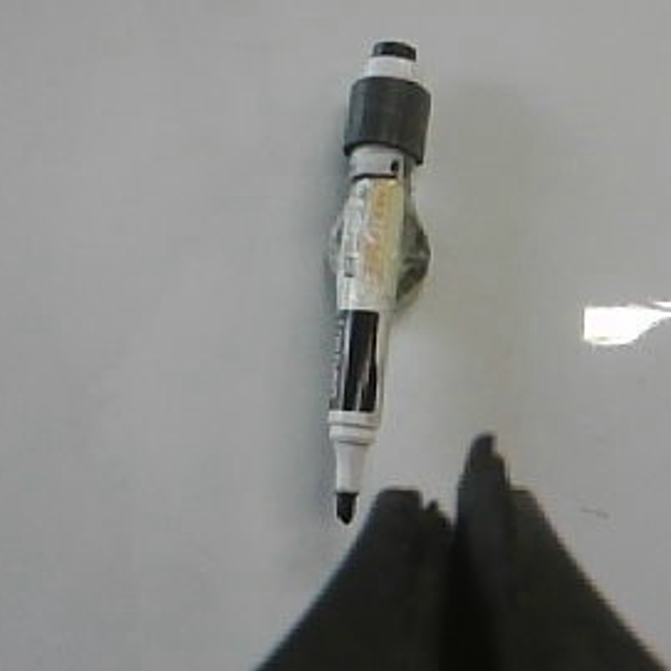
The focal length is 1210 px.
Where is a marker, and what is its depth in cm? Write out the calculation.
Location: (370, 281)
Endpoints: (377, 430), (383, 41)
Size in the image = sqrt((383 - 377)^2 + (430 - 41)^2) = 389 px
True size ≈ 11.3 cm
Distance from the camera = focal length * true size / size in the image = 1210 * 11.3 / 389 = 35.1 cm
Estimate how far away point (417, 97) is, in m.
0.353
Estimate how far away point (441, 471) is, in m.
0.360
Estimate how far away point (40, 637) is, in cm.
35.9
